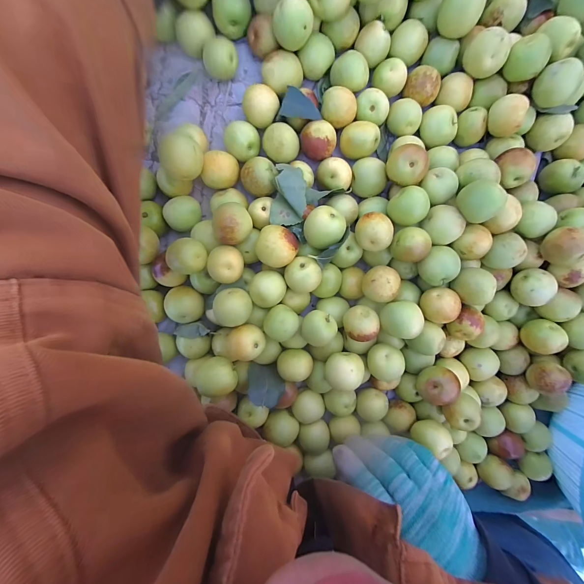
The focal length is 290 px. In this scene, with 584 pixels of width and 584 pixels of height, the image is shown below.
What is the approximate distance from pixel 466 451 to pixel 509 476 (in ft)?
0.181

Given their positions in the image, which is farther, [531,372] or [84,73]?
[531,372]

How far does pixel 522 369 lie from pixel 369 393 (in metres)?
0.171

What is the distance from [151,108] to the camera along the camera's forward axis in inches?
12.10

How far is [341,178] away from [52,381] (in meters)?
0.267

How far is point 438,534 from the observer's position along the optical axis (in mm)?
211

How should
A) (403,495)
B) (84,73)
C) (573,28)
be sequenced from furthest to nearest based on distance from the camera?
1. (573,28)
2. (403,495)
3. (84,73)

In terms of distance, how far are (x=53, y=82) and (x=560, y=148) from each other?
0.445m

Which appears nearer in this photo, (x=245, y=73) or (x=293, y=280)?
(x=293, y=280)

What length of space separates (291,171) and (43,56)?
0.180m

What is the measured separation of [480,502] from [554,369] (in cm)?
17.9

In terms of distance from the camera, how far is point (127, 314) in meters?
0.152

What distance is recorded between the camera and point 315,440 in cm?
31.7

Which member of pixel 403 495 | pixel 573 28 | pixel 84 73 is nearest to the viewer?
pixel 84 73

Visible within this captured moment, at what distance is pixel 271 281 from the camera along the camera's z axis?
0.897 feet

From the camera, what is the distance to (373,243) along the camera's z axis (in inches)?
10.71

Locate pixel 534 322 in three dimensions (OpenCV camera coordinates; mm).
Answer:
(257, 33, 308)

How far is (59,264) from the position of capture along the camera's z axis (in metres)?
0.134

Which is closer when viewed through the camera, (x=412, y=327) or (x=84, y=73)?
(x=84, y=73)

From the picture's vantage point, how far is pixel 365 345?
30.3 cm

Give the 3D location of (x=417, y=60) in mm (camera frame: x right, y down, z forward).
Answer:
(127, -236, 295)

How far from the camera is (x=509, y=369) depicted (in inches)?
12.86

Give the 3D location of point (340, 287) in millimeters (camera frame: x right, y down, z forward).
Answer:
(52, -5, 307)
